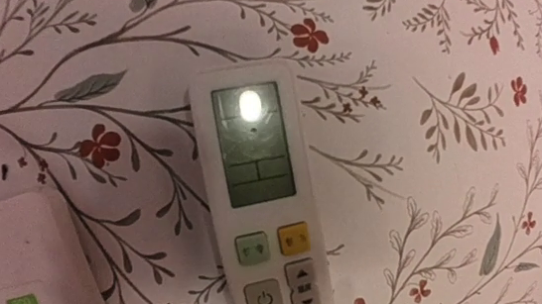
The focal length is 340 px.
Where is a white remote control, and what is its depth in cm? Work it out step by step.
Location: (253, 158)
Opposite edges: (218, 247), (320, 228)
Span in pixels = √((320 − 218)² + (247 − 228)²) = 104 px
Real span ≈ 3.4 cm
Distance from the camera = focal length × real span / span in pixels = 340 × 3.4 / 104 = 11.1 cm
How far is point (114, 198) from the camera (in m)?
0.111
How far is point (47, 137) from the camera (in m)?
0.102
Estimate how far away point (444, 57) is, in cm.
14.7
